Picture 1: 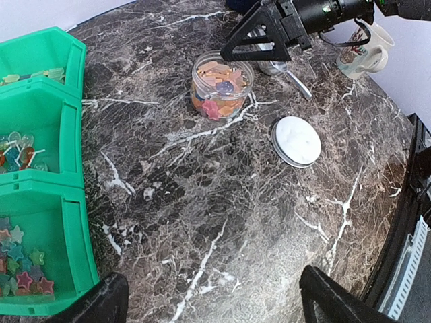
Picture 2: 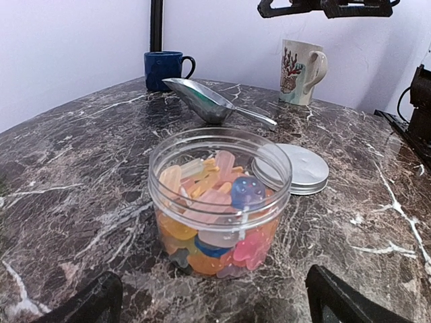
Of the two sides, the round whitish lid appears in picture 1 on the right.
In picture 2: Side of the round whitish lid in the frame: right.
